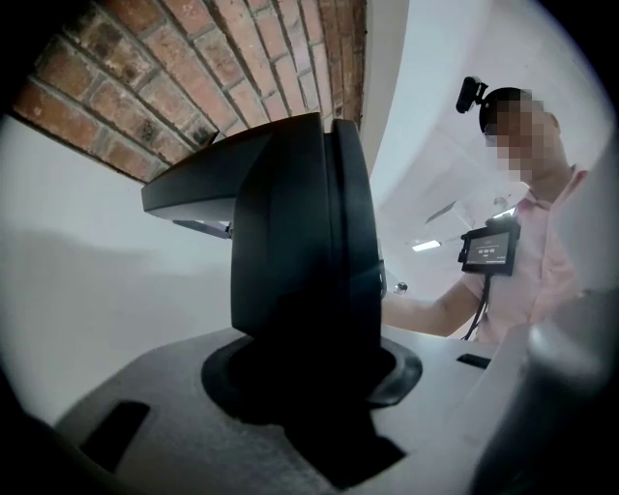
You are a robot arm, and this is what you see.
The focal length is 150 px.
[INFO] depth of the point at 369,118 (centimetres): 44.7
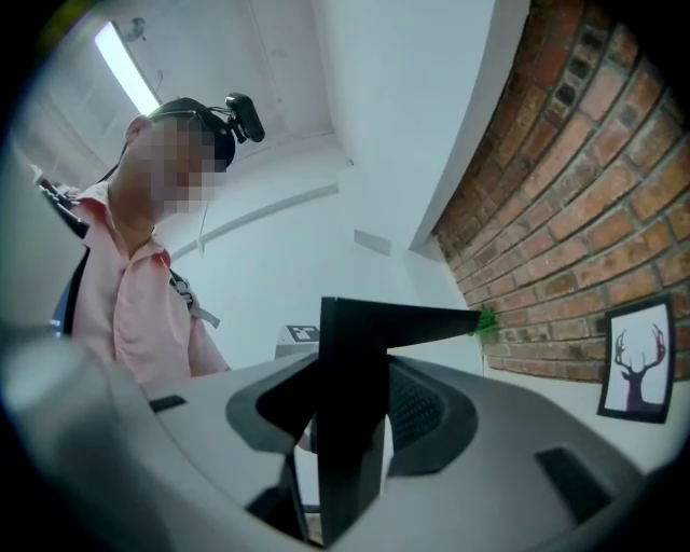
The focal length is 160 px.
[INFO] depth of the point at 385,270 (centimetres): 90.1
